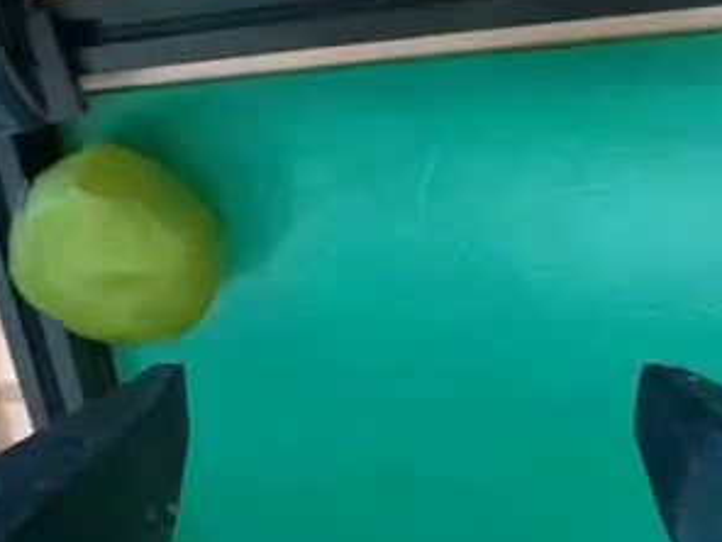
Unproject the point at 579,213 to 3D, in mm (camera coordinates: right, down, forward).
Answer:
(55, -15, 202)

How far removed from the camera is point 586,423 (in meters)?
0.223

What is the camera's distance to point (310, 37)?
0.177m

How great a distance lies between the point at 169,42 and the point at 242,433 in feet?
0.395

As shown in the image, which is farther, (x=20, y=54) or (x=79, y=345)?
(x=79, y=345)

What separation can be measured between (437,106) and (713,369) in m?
0.101

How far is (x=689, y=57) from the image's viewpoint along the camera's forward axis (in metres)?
0.184

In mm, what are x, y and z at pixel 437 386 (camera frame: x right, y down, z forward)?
(22, 33, 226)

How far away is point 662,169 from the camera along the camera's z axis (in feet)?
0.639

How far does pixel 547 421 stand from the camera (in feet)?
0.737

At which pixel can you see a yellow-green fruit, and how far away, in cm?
(120, 245), 17.9 cm

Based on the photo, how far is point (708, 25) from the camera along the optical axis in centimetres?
18.1

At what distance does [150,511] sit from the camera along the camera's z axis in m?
0.090

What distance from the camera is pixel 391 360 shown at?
0.226m

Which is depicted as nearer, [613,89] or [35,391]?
[613,89]

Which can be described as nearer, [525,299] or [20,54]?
[20,54]

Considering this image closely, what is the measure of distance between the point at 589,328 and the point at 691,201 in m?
0.042

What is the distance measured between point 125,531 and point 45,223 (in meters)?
0.112
